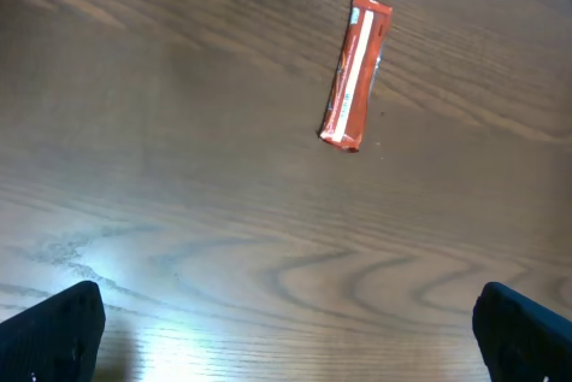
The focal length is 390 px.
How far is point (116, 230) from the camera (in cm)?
37.4
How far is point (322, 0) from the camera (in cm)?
43.7
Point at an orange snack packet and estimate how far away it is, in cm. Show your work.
Location: (340, 130)
Edge pixels: (338, 146), (374, 0)
Apparent span = √((374 − 338)² + (146 − 0)²) = 150 px
True span ≈ 17.7 cm
Distance = focal length × true span ÷ apparent span = 390 × 17.7 ÷ 150 = 46.0 cm
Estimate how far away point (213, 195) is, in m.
0.40
